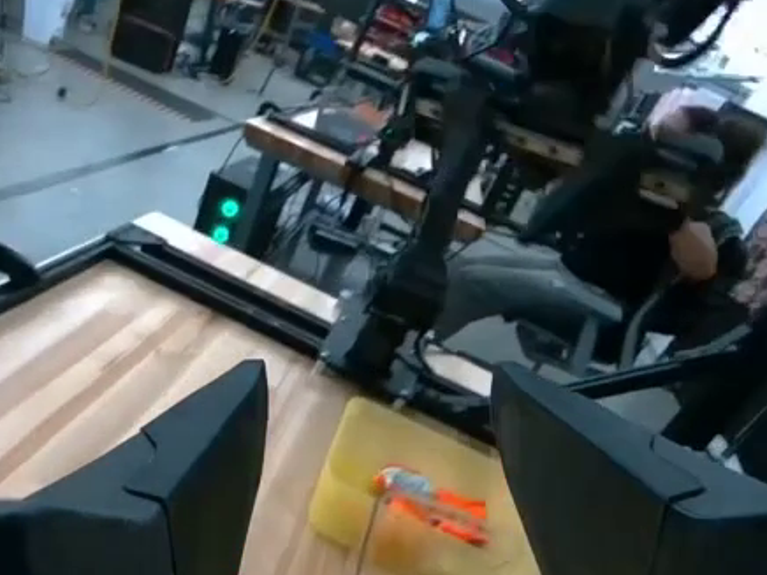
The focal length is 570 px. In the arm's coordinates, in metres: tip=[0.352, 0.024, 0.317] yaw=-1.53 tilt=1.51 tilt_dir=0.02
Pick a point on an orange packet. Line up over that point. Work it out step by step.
Orange packet: pixel (437, 496)
Spot straight below the gripper: below the picture
Offset right in the picture ≈ 0.189 m
Offset up in the picture ≈ 0.303 m
Picture right, in the arm's axes = (cos(yaw), sin(yaw)) = (cos(-1.53), sin(-1.53)) = (0.041, -0.999)
Picture up, in the arm's axes = (-sin(yaw), cos(yaw)) = (0.999, 0.041)
Move = offset right × picture right + offset up × picture up = 0.189 × (0.041, -0.999) + 0.303 × (0.999, 0.041) = (0.310, -0.176) m
Target = tip + move = (0.352, 0.024) + (0.310, -0.176) = (0.662, -0.152) m
Distance to move = √(0.310² + (-0.176)²) = 0.356 m
Lined up to begin with (within 0.02 m)? 0.356 ≥ 0.02, so no
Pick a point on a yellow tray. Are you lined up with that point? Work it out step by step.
Yellow tray: pixel (349, 480)
Spot straight below the gripper: below the picture
Offset right in the picture ≈ 0.106 m
Offset up in the picture ≈ 0.297 m
Picture right, in the arm's axes = (cos(yaw), sin(yaw)) = (cos(-1.53), sin(-1.53)) = (0.041, -0.999)
Picture up, in the arm's axes = (-sin(yaw), cos(yaw)) = (0.999, 0.041)
Move = offset right × picture right + offset up × picture up = 0.106 × (0.041, -0.999) + 0.297 × (0.999, 0.041) = (0.301, -0.094) m
Target = tip + move = (0.352, 0.024) + (0.301, -0.094) = (0.653, -0.070) m
Distance to move = √(0.301² + (-0.094)²) = 0.315 m
Lined up (within 0.02 m)? 0.315 ≥ 0.02, so no
